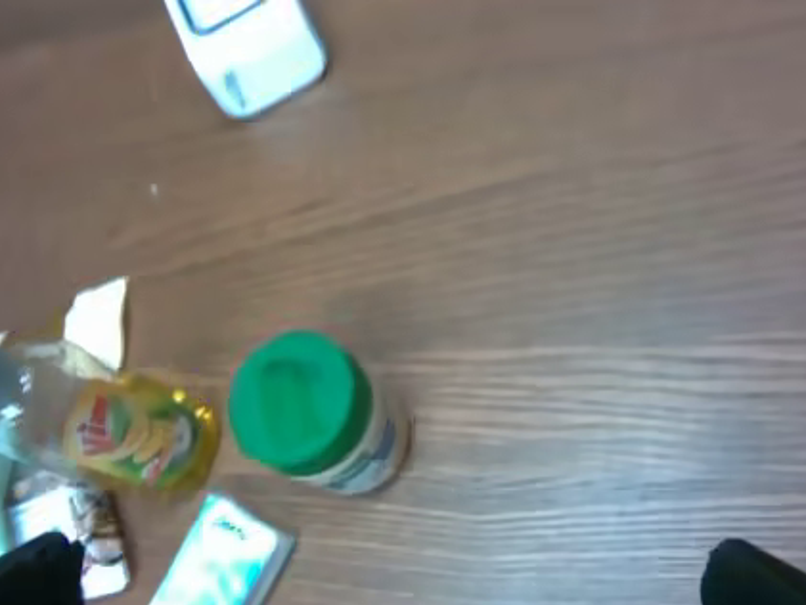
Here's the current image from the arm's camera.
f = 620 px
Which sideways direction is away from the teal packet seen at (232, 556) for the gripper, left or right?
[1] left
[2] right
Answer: 2
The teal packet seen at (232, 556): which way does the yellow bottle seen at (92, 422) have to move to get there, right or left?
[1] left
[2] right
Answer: 2
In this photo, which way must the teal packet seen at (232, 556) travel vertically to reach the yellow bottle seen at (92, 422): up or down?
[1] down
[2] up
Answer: 2
